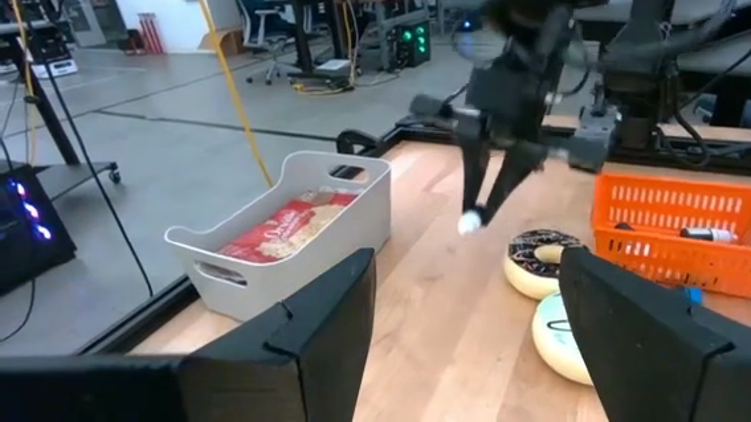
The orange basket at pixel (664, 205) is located 40.4 cm from the end effector's fingertips.
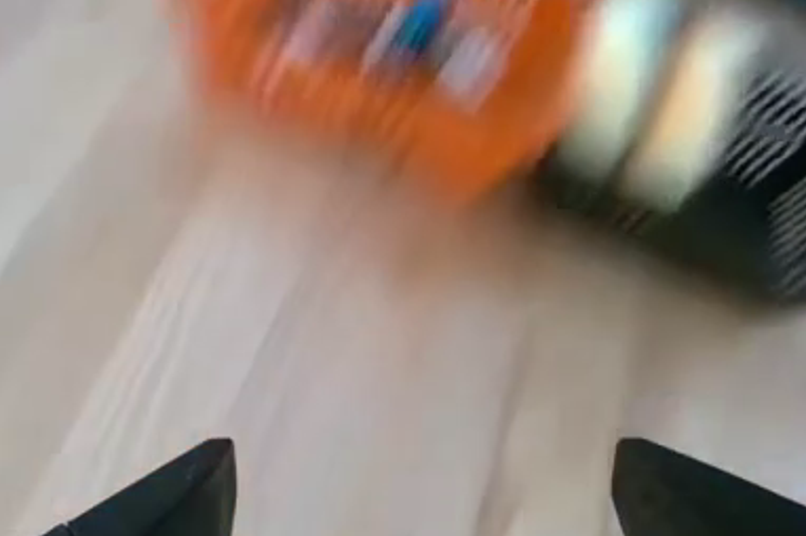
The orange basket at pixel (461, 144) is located 19.7 cm from the end effector's fingertips.
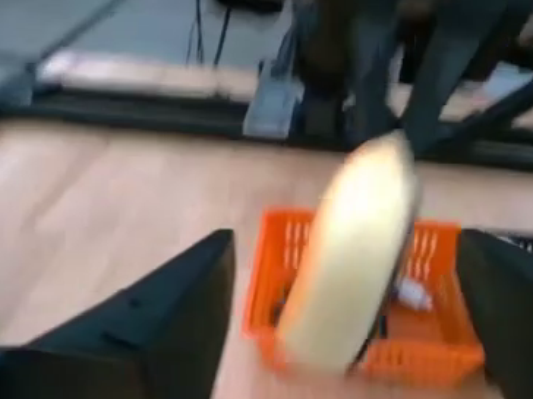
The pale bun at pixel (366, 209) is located 2.9 cm from the end effector's fingertips.
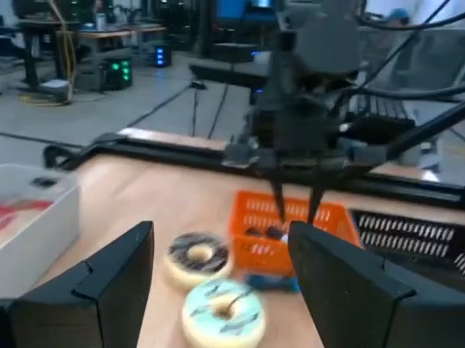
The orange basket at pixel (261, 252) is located 28.1 cm from the end effector's fingertips.
